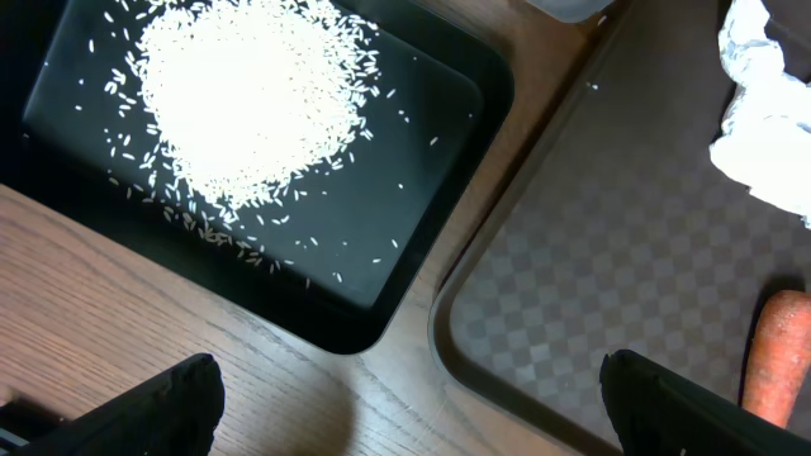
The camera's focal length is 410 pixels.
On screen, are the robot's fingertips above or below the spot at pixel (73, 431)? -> In the picture, the robot's fingertips are above the spot at pixel (73, 431).
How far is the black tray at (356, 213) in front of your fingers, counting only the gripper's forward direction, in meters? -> 0.17 meters ahead.
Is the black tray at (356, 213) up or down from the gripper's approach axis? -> Go down.
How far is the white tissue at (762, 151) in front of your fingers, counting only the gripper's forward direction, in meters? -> 0.17 meters ahead.
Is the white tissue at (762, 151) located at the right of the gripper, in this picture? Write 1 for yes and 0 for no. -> 1
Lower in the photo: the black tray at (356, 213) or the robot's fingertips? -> The robot's fingertips are lower in the photo.
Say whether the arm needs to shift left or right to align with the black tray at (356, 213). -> For the black tray at (356, 213), it's left.
